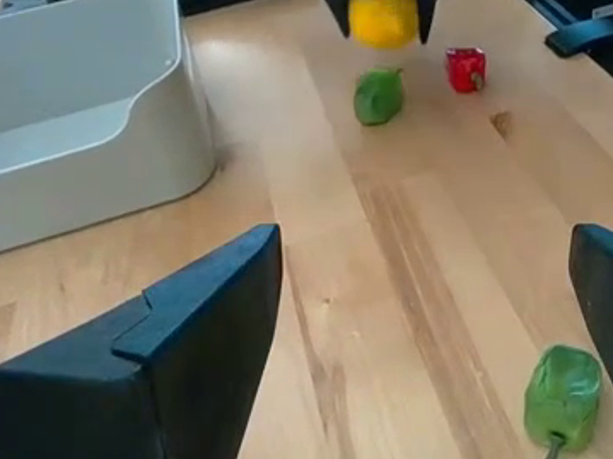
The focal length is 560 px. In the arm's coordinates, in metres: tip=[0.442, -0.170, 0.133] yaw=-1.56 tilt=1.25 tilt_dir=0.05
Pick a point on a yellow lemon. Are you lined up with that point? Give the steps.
Yellow lemon: at (383, 17)
Spot straight below the gripper: below the image
Gap right in the image ≈ -0.014 m
Gap up in the image ≈ 0.233 m
Image right, in the arm's axes = (cos(yaw), sin(yaw)) = (cos(-1.56), sin(-1.56)) = (0.011, -1.000)
Image up, in the arm's axes = (-sin(yaw), cos(yaw)) = (1.000, 0.011)
Move = gap right · image right + gap up · image up = -0.014 · (0.011, -1.000) + 0.233 · (1.000, 0.011) = (0.233, 0.017) m
Goal = tip + move = (0.442, -0.170) + (0.233, 0.017) = (0.675, -0.153) m
Length of the move = √(0.233² + 0.017²) = 0.234 m
Lined up (within 0.02 m)? 0.234 ≥ 0.02, so no
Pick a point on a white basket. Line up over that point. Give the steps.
White basket: at (38, 103)
Spot straight below the gripper: below the image
Gap right in the image ≈ -0.263 m
Gap up in the image ≈ 0.254 m
Image right, in the arm's axes = (cos(yaw), sin(yaw)) = (cos(-1.56), sin(-1.56)) = (0.011, -1.000)
Image up, in the arm's axes = (-sin(yaw), cos(yaw)) = (1.000, 0.011)
Move = gap right · image right + gap up · image up = -0.263 · (0.011, -1.000) + 0.254 · (1.000, 0.011) = (0.251, 0.266) m
Goal = tip + move = (0.442, -0.170) + (0.251, 0.266) = (0.693, 0.096) m
Length of the move = √(0.251² + 0.266²) = 0.366 m
Already lined up (within 0.02 m)? 0.366 ≥ 0.02, so no
